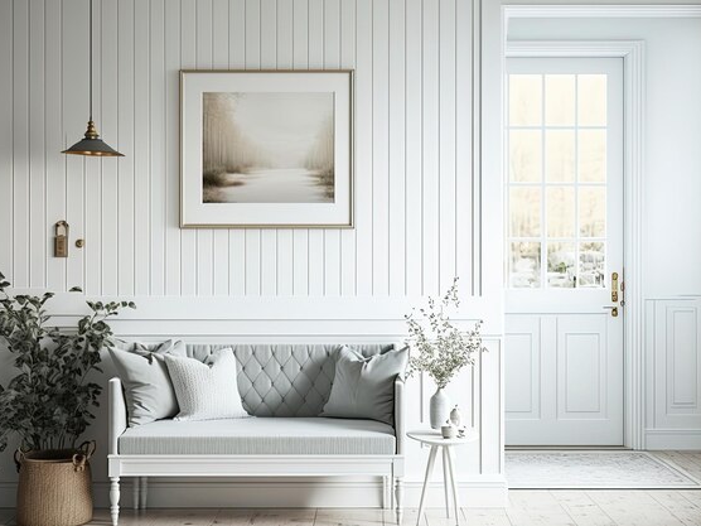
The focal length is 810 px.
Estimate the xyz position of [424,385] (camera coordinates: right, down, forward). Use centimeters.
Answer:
(36, 59, 392)

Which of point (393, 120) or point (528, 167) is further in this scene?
point (528, 167)

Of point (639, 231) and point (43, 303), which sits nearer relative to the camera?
point (43, 303)

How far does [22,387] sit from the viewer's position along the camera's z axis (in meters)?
3.65

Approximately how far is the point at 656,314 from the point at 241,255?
2679mm

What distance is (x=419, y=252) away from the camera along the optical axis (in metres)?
3.97

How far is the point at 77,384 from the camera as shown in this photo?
382 cm

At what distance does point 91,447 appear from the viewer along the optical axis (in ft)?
12.7

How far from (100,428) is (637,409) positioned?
3.18m

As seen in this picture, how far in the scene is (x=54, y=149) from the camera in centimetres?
393

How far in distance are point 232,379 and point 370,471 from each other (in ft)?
2.56

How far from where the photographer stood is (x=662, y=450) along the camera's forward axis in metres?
5.00

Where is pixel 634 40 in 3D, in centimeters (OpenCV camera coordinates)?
(174, -136, 497)

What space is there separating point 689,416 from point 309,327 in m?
2.62

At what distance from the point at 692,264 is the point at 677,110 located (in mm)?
948

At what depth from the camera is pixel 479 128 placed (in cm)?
396

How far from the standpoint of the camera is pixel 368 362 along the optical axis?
3691mm

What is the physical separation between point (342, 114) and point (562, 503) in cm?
216

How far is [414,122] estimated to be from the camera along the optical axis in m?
3.96

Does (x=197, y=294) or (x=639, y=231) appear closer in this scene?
(x=197, y=294)

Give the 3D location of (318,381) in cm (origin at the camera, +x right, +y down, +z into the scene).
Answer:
(-15, 57, 387)
